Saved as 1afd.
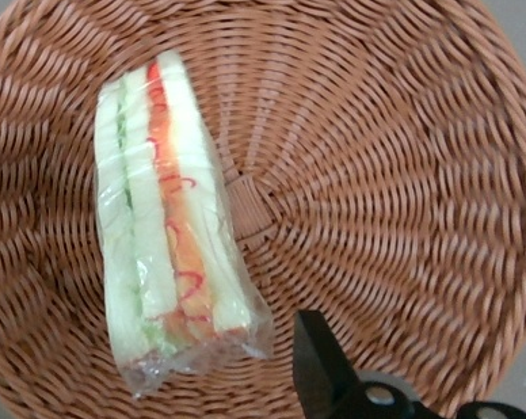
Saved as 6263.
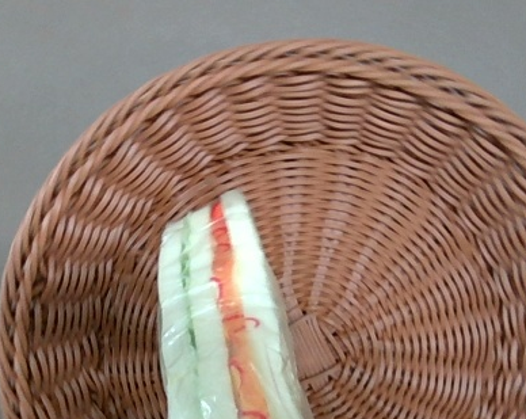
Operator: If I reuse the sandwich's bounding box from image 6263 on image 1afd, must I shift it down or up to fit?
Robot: up
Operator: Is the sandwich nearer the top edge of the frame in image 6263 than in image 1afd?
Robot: no
